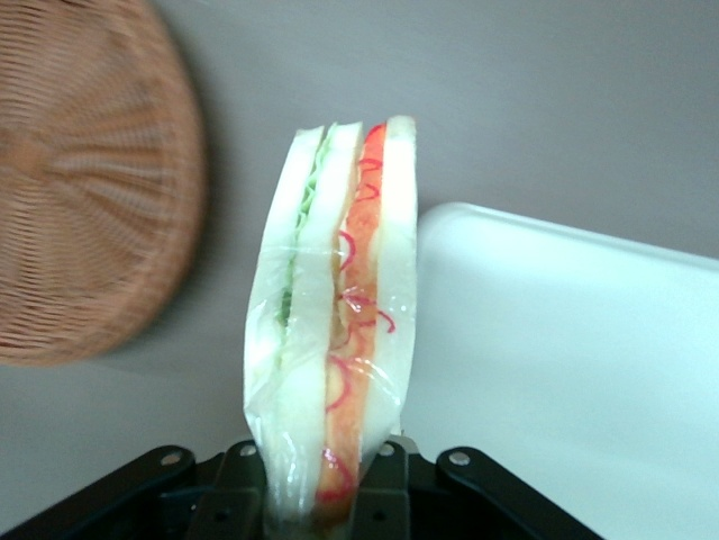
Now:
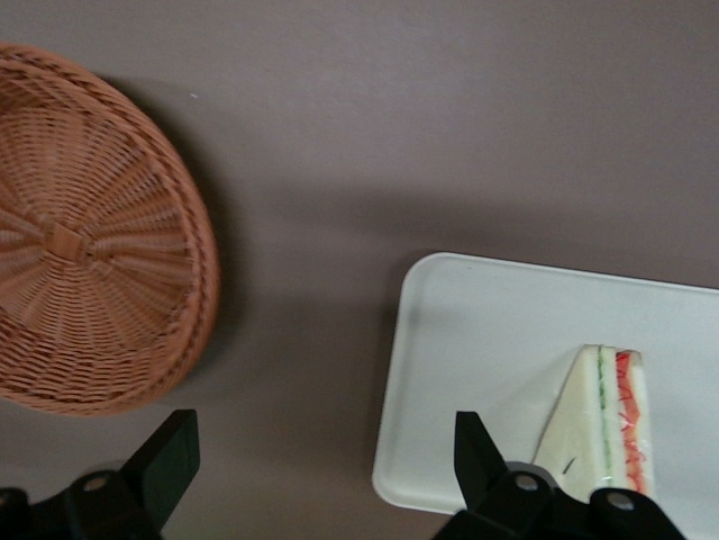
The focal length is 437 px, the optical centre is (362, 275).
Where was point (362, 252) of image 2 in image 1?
hidden
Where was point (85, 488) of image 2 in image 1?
on the gripper
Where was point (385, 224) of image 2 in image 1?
hidden
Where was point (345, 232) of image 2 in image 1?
hidden
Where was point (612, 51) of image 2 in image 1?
out of view
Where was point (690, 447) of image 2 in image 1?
out of view
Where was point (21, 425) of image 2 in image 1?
out of view
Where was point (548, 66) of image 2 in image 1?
out of view
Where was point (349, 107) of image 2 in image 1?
[373, 32]
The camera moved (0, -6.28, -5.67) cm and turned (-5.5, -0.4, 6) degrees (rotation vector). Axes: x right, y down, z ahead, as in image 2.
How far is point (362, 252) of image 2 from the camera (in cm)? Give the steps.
In image 1: hidden, so can't triangulate
Estimated depth ≈ 36.6 cm
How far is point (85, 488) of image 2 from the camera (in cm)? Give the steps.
In image 1: it moves with the camera, so can't triangulate
Estimated depth ≈ 10.1 cm
